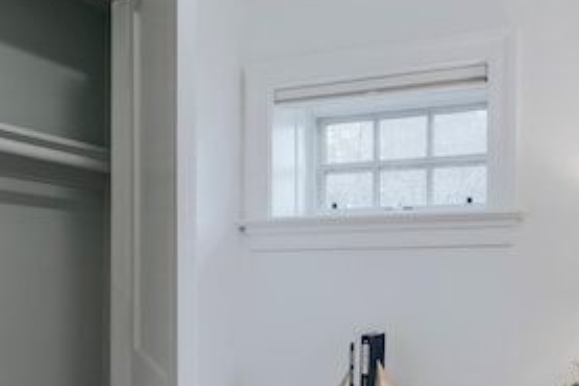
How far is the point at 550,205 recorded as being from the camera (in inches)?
79.4

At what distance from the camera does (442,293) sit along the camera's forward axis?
7.05ft

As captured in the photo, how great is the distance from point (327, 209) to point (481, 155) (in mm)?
654

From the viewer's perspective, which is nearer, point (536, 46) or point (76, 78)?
point (536, 46)

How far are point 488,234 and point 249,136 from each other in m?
1.01

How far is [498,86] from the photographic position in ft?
7.02

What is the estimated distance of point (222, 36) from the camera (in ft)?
8.20

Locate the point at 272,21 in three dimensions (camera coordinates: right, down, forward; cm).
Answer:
(-5, -66, 260)

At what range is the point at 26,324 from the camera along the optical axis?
2.48 meters

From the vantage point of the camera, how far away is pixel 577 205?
198 cm

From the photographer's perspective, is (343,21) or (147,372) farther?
(343,21)

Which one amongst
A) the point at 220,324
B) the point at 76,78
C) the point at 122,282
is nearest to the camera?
the point at 122,282

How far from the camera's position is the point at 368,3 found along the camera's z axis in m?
2.41

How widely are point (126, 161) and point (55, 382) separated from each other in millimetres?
1116

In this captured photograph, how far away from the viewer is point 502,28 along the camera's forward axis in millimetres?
2158

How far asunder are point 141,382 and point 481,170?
1.38 metres

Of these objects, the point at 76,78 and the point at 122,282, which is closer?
the point at 122,282

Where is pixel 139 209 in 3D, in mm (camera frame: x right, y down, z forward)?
(-423, 57, 1866)

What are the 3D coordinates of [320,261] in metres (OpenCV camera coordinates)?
(0.12, 0.27, 2.37)

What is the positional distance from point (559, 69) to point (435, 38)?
443mm

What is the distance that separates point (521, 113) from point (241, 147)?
1.07m

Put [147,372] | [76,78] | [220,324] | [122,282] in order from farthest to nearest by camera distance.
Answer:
[76,78]
[220,324]
[122,282]
[147,372]

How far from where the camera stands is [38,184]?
8.44 feet
